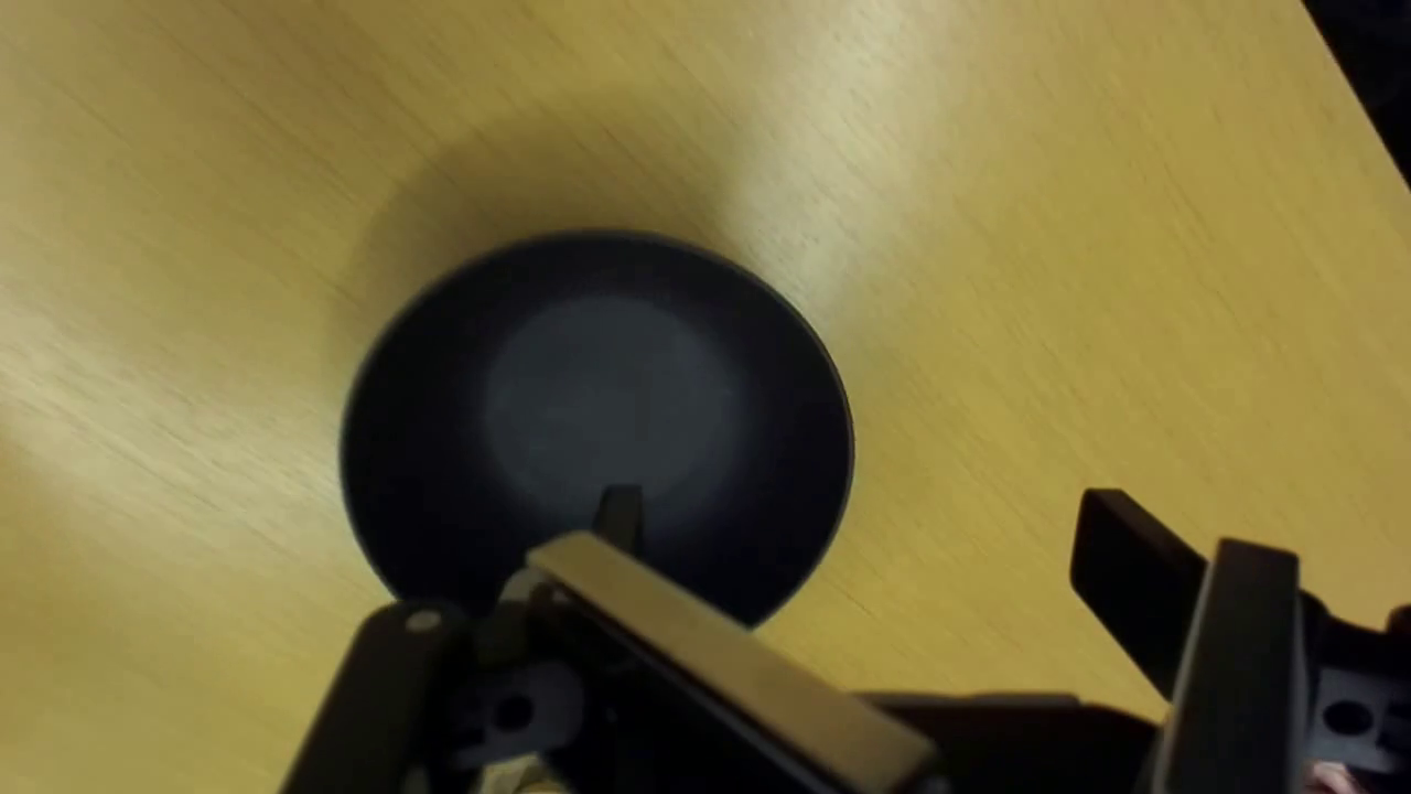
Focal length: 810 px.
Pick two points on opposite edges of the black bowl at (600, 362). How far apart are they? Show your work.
True size ≈ 17.2 cm
Edge pixels: (346, 413), (851, 436)
Size in pixels = √((851 - 346)² + (436 - 413)²) = 506 px
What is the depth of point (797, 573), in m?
0.305
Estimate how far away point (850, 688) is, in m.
0.413
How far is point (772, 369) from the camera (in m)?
0.308
